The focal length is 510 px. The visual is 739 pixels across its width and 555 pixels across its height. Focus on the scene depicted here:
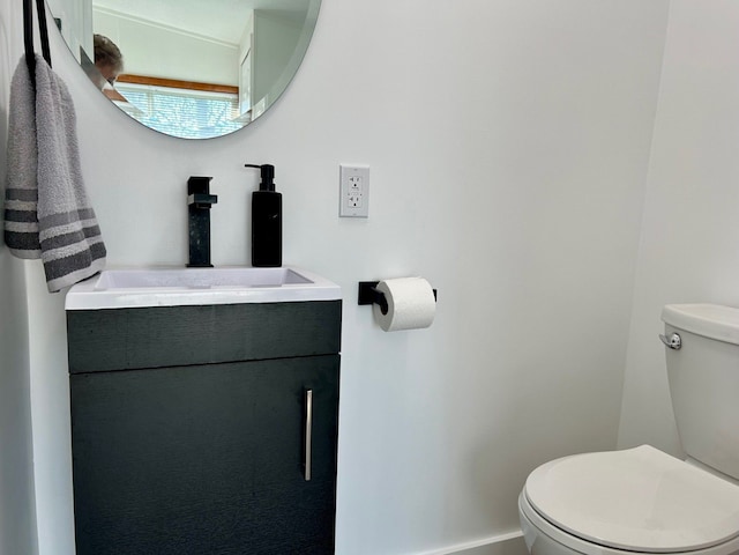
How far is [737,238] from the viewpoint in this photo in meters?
1.36

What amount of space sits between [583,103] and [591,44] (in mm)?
166

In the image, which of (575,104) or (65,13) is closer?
(65,13)

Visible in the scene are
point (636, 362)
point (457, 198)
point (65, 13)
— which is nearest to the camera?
point (65, 13)

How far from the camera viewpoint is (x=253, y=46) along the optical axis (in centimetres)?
118

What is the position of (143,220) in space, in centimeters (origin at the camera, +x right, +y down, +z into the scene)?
(-50, -13, 113)

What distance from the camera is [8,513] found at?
3.01ft

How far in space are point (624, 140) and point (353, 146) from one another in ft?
2.85

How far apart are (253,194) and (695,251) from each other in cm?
124

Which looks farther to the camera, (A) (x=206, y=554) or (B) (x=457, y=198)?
(B) (x=457, y=198)

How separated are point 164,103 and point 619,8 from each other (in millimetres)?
1295

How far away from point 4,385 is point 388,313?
2.57ft

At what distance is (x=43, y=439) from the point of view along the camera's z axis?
112cm

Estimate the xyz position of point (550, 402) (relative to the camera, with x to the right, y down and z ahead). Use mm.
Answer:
(569, 394, 1605)

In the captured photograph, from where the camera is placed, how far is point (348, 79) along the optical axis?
1.25 meters

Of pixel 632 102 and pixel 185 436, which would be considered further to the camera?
pixel 632 102

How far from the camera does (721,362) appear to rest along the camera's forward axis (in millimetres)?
1172

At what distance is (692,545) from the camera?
930mm

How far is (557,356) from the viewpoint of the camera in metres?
1.58

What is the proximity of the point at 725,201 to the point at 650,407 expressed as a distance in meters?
0.66

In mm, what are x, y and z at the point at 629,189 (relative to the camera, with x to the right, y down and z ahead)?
(810, -275, 1588)

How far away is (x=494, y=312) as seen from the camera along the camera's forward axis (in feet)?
4.87

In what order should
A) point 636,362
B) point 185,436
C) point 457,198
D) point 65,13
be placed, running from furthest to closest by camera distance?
1. point 636,362
2. point 457,198
3. point 65,13
4. point 185,436
